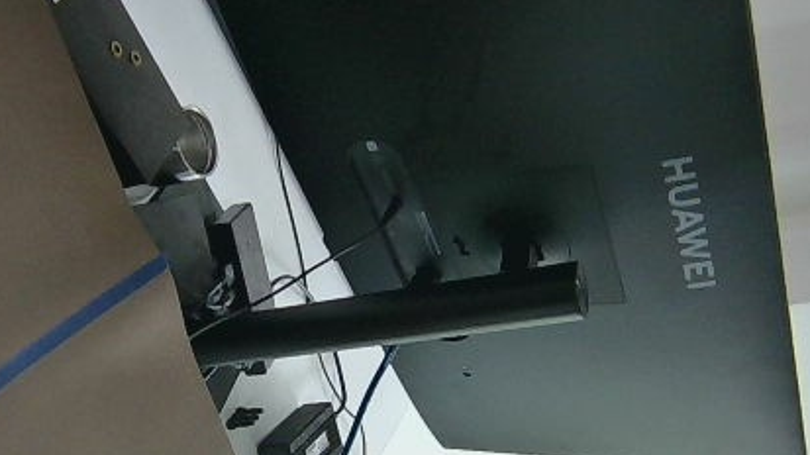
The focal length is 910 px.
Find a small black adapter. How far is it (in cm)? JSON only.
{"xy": [303, 446], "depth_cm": 81.6}
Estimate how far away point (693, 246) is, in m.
0.583
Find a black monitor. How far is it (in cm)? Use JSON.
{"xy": [536, 44], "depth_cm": 53.3}
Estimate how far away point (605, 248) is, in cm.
60.8
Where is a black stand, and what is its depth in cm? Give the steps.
Location: (381, 320)
Edge pixels: (386, 291), (393, 345)
Size in the image = √((393 - 386)² + (345 - 291)²) = 54 px
Real size ≈ 3.7 cm
Distance from the camera = focal length × real size / size in the image = 910 × 3.7 / 54 = 62.4 cm
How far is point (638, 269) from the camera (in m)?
0.610
